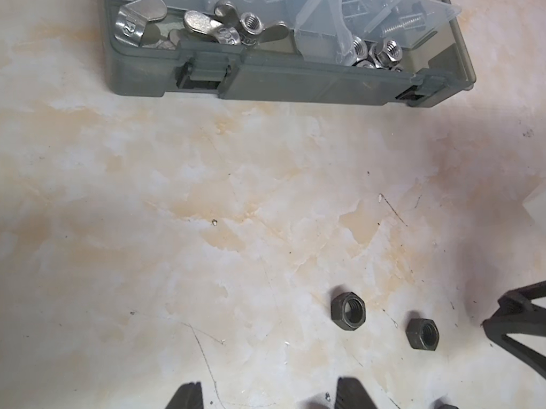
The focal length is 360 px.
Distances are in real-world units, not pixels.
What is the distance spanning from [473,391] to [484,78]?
31.8 cm

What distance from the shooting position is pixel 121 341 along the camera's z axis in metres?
0.18

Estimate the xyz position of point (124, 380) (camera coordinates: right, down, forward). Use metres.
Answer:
(-0.075, 0.082, 0.178)

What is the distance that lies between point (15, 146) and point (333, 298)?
0.21 m

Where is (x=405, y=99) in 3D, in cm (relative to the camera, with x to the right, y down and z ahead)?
(11.5, -8.6, 31.3)

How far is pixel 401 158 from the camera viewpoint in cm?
31.7

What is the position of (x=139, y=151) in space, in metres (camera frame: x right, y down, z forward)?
(-0.079, -0.030, 0.210)

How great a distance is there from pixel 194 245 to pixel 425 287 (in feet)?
0.63

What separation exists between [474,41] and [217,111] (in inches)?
14.18

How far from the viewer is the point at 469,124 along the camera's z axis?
380 mm

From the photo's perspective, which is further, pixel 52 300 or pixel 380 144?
pixel 380 144

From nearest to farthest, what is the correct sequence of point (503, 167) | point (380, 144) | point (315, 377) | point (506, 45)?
point (315, 377)
point (380, 144)
point (503, 167)
point (506, 45)

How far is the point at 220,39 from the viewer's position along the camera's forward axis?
0.23m

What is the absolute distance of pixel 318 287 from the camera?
245 millimetres

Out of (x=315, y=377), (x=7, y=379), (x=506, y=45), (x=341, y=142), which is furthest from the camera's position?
(x=506, y=45)

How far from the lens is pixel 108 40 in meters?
0.17

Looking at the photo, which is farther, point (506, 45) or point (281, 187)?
point (506, 45)

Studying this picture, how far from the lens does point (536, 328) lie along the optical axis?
9.58 inches

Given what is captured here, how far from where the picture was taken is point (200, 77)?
0.20 meters

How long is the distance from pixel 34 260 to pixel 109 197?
0.150ft

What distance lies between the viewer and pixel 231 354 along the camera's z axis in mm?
206

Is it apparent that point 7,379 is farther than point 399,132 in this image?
No

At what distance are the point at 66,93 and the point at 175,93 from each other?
0.206 ft
